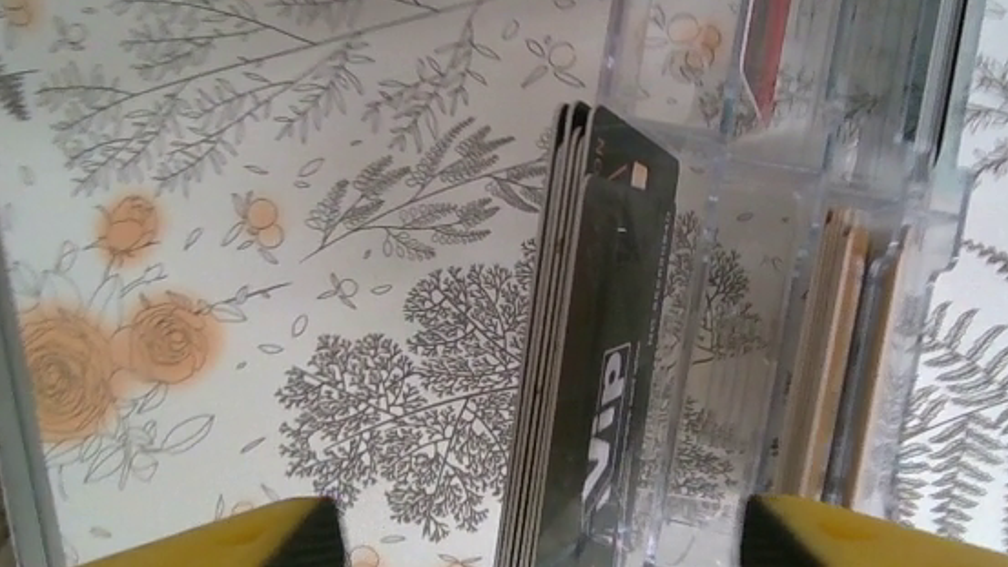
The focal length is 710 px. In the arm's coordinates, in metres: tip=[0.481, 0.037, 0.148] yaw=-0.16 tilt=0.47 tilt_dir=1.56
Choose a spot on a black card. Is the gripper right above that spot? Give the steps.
Black card: pixel (587, 414)
Where the gripper would land: (545, 507)
Gap right in the picture ≈ 0.006 m
Gap up in the picture ≈ 0.012 m
Picture right, in the arm's axes = (cos(yaw), sin(yaw)) = (cos(-0.16), sin(-0.16)) = (0.987, -0.159)
Picture up, in the arm's axes = (-sin(yaw), cos(yaw)) = (0.159, 0.987)
Move = gap right * picture right + gap up * picture up = 0.006 * (0.987, -0.159) + 0.012 * (0.159, 0.987) = (0.008, 0.011) m
Target = tip + move = (0.481, 0.037) + (0.008, 0.011) = (0.489, 0.048) m
Length of the move = sqrt(0.008^2 + 0.011^2) = 0.014 m
Lined up (within 0.02 m)? 0.014 < 0.02, so yes
